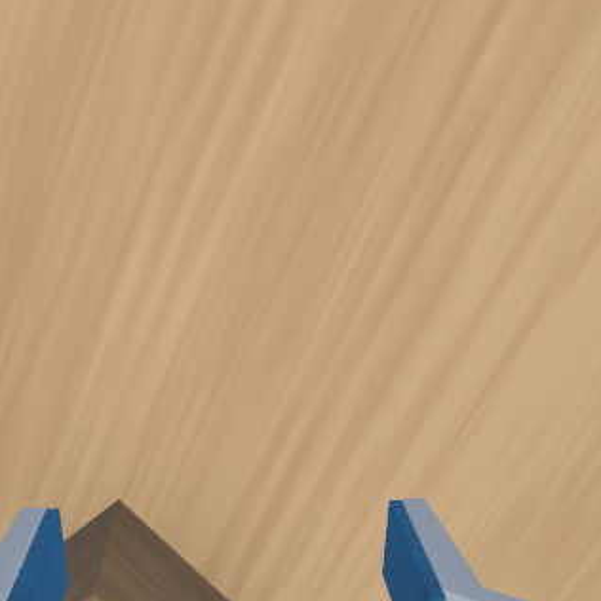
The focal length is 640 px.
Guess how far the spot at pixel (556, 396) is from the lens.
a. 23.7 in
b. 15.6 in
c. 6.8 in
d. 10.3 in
c
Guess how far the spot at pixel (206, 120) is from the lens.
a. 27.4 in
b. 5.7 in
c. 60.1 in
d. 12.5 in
b
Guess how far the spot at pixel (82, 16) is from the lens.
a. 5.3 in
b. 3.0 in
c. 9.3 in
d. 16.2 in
a
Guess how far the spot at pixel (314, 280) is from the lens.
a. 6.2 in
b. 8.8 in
a
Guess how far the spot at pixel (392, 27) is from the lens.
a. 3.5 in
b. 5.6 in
b
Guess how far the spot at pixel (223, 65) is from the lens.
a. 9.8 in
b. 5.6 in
b
